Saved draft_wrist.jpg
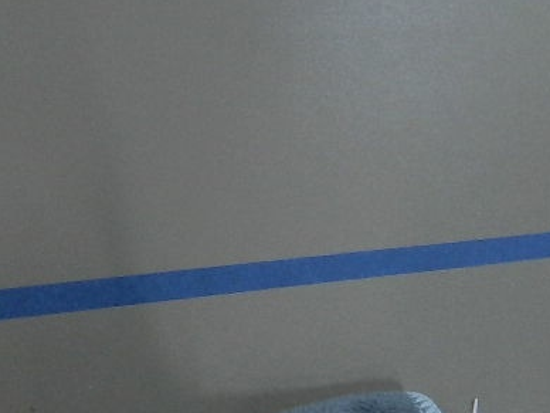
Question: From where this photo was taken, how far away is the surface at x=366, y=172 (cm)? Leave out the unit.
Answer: 25.2

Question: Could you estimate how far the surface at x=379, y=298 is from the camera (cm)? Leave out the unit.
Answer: 24.3

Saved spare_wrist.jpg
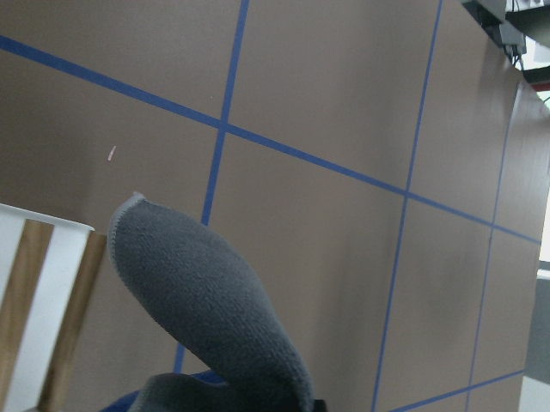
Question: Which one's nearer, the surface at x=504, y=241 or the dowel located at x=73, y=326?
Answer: dowel located at x=73, y=326

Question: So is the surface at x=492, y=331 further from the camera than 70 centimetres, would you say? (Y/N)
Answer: Y

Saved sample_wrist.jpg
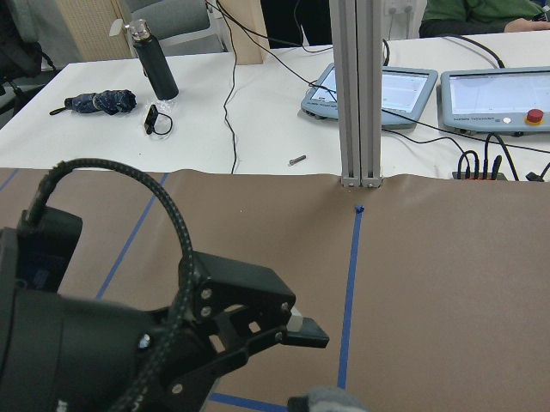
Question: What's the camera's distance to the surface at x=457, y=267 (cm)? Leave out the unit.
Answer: 56.5

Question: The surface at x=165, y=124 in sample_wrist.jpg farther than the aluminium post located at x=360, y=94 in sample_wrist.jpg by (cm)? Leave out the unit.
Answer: 58.2

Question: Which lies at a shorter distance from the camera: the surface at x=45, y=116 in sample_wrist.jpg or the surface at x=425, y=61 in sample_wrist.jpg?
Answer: surface at x=425, y=61 in sample_wrist.jpg

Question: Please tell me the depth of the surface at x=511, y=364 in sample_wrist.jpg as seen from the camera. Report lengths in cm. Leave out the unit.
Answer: 46.9

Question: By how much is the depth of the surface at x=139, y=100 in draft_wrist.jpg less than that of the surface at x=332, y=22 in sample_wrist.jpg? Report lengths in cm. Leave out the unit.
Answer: 25.0

